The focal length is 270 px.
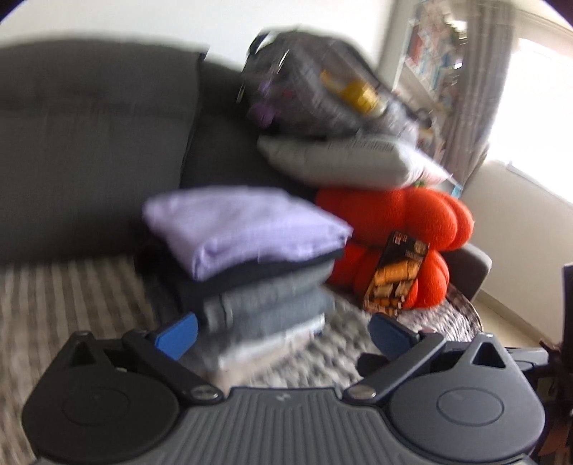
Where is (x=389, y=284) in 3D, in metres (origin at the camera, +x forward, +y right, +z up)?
(0.419, 0.177, -0.055)

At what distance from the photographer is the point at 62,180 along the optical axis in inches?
11.58

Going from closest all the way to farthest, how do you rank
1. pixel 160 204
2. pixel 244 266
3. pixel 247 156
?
pixel 244 266
pixel 160 204
pixel 247 156

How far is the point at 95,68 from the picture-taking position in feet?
0.94

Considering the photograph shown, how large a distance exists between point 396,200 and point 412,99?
134.4cm

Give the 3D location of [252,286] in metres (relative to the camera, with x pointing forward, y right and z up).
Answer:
(0.219, -0.024, -0.028)

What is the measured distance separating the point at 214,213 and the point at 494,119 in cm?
212.5

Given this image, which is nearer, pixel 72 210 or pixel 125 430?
pixel 125 430

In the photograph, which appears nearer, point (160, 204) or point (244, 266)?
point (244, 266)

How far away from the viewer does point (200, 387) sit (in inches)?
2.42

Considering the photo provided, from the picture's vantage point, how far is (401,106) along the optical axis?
0.48 metres

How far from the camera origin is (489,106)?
4.321 feet

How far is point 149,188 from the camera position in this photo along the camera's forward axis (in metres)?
0.41

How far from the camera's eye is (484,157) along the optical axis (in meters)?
1.49

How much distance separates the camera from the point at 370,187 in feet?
1.50

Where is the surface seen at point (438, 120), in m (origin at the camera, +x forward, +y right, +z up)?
(1.517, 1.124, 0.949)

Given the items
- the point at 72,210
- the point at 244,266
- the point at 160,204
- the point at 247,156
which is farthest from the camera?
the point at 247,156

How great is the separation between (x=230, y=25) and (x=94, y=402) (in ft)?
3.24

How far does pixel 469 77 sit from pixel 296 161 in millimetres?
1947

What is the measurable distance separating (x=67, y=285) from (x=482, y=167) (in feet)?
7.61

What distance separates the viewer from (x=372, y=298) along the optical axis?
428 mm

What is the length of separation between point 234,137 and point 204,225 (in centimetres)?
38.3

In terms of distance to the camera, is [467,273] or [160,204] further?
[467,273]
